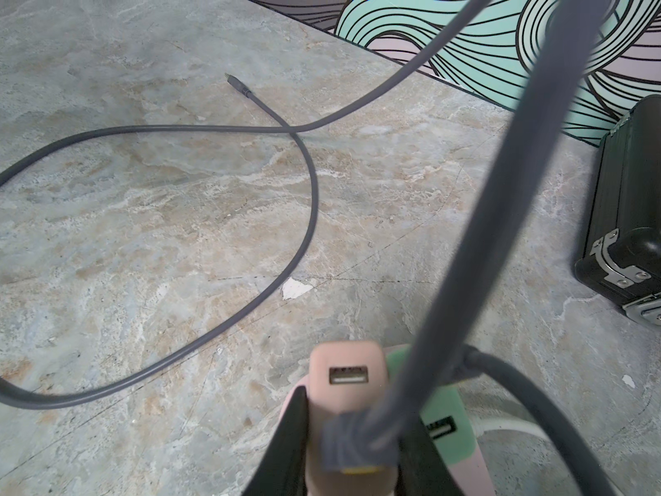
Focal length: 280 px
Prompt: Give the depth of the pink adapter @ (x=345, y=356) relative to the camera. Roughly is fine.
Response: 89 millimetres

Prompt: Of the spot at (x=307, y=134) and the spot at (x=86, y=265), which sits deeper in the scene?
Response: the spot at (x=307, y=134)

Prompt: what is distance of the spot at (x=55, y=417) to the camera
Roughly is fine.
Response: 161 millimetres

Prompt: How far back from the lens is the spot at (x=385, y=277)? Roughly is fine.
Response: 221 millimetres

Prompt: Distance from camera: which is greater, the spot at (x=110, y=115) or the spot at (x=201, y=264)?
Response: the spot at (x=110, y=115)

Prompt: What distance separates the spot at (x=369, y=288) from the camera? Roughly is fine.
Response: 215 millimetres

